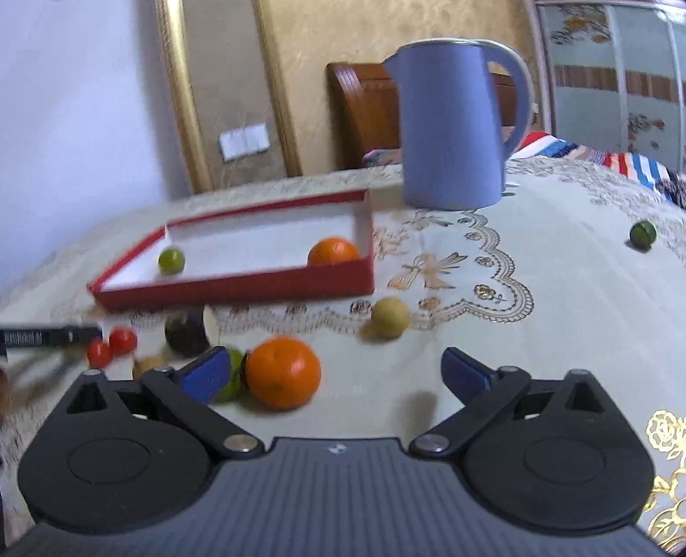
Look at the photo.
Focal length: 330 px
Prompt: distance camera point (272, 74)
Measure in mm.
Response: ~1007 millimetres

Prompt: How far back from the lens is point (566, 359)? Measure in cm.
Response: ~16.7 centimetres

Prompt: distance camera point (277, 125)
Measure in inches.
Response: ~43.5 inches

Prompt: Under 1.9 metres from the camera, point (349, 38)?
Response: Yes

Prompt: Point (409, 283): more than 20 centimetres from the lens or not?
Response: Yes

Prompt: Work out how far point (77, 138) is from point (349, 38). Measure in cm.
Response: ~118.9 centimetres

